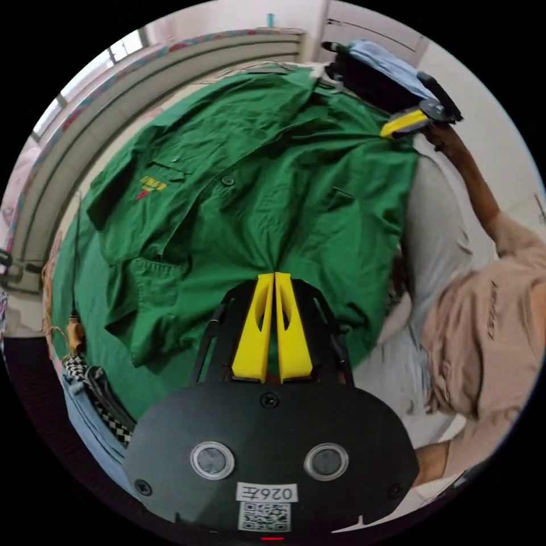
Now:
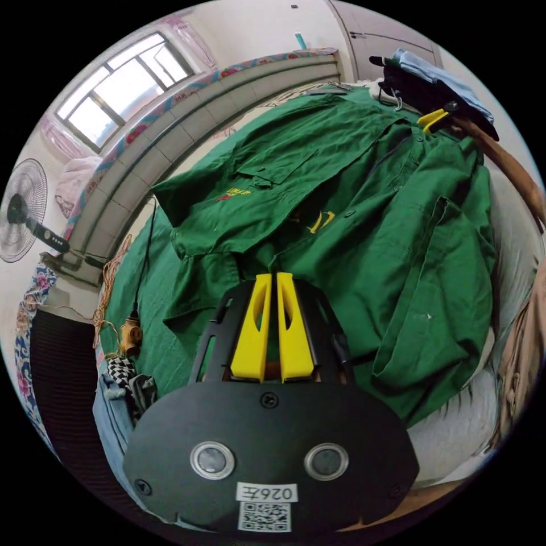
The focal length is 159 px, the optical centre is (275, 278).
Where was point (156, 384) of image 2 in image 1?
[105, 372]
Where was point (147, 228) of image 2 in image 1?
[74, 224]
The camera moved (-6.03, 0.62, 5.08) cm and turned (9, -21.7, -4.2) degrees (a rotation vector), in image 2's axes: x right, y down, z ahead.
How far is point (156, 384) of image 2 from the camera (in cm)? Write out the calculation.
Match in image 1: (105, 372)
Lens distortion: too large to triangulate
Depth ≈ 23.0 cm
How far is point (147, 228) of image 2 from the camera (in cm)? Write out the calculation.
Match in image 1: (74, 224)
Lens distortion: too large to triangulate
Depth ≈ 37.9 cm
